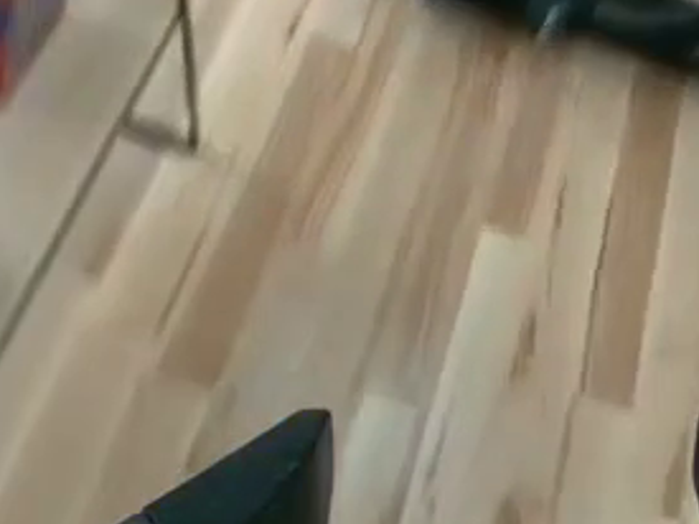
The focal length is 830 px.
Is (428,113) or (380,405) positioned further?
(428,113)

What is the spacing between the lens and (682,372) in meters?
0.56

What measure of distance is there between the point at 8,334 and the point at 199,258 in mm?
191

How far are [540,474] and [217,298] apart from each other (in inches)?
9.33

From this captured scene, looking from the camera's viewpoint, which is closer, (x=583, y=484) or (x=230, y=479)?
(x=230, y=479)

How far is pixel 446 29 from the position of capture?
0.67 m

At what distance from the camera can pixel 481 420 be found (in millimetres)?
527

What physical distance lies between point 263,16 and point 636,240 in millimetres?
331

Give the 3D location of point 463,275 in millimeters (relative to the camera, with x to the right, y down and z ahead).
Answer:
(81, 10, 572)

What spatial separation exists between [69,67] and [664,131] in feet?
1.47

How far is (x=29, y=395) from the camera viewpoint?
50.5cm

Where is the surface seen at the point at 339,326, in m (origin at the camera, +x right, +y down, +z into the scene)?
(-0.005, 0.043, 0.546)

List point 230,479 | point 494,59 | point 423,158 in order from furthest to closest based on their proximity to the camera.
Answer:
point 494,59, point 423,158, point 230,479

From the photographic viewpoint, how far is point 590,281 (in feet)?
1.91

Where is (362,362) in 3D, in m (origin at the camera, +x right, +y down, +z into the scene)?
(0.009, 0.066, 0.536)

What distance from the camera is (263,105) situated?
61.4 cm

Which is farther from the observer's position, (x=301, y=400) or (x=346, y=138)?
(x=346, y=138)

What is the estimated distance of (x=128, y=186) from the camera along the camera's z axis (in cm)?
57.3

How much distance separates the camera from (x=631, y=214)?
2.002 feet

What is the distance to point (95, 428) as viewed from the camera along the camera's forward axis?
50.1 centimetres

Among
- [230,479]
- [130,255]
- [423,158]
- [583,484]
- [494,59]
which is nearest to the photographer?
[230,479]

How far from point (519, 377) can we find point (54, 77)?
328 mm

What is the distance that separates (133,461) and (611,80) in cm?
46.5
